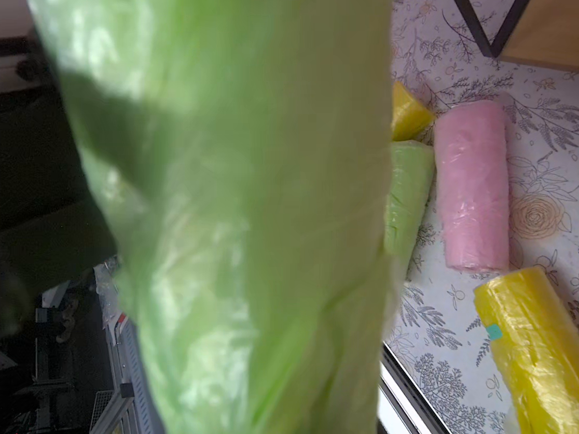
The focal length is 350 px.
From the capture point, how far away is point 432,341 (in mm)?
351

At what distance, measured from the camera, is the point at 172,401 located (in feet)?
0.21

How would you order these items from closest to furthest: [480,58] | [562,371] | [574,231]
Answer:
[562,371], [574,231], [480,58]

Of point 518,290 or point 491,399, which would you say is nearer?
point 518,290

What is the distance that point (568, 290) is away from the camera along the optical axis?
291 mm

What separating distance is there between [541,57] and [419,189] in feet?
0.50

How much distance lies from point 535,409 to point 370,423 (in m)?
0.26

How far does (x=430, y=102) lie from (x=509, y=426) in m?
0.31

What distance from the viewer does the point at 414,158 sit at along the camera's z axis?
1.166 feet

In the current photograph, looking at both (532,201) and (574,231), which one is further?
(532,201)

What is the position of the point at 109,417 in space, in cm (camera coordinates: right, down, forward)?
(-38.6, 40.0, 72.9)

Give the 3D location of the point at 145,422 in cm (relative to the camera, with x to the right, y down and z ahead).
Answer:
(-28.1, 37.0, 66.2)

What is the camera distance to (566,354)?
0.824ft

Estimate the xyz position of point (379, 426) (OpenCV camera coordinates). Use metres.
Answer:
(0.021, 0.046, 0.083)

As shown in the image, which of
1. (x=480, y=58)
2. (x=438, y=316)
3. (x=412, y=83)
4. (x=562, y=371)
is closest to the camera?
(x=562, y=371)

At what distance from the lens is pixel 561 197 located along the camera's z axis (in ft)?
1.00

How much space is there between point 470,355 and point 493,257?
0.09m

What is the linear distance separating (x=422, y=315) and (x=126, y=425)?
0.66 metres

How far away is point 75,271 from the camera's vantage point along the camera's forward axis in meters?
0.10

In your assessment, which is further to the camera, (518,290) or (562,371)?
(518,290)

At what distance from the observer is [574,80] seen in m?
0.32

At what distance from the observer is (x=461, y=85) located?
15.25 inches

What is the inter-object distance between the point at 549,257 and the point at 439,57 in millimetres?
234
